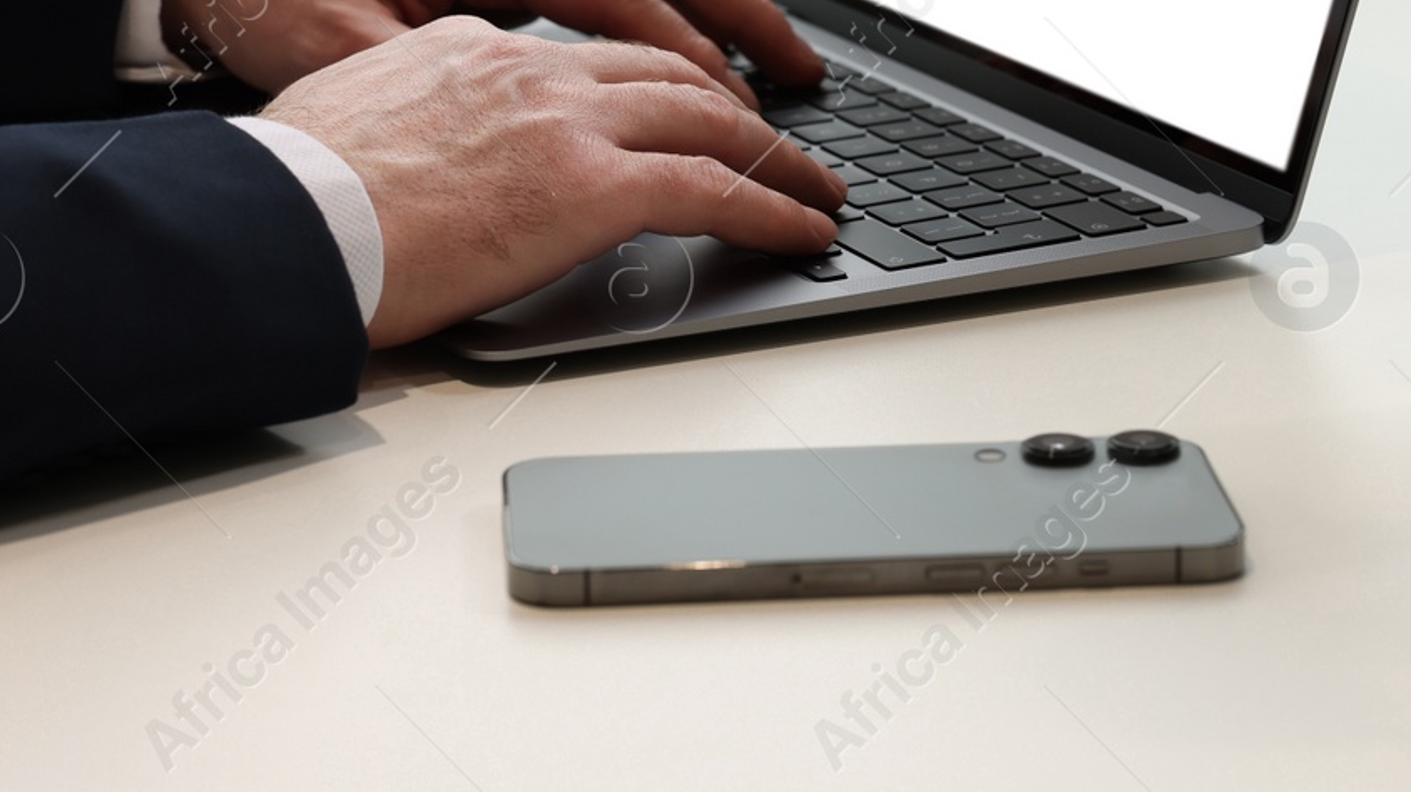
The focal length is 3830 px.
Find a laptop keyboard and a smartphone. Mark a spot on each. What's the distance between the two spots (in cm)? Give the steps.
Laptop keyboard: at (943, 179), depth ~ 95.2 cm
Smartphone: at (871, 522), depth ~ 76.9 cm
Difference across the image ~ 5.9 cm
Depth difference = 95.2 - 76.9 = 18.3 cm
Distance = sqrt(difference across the image**2 + depth difference**2) = sqrt(5.9**2 + 18.3**2) = 19.2 cm
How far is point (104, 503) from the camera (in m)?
0.798
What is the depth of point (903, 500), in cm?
77.9
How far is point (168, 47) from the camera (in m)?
1.060
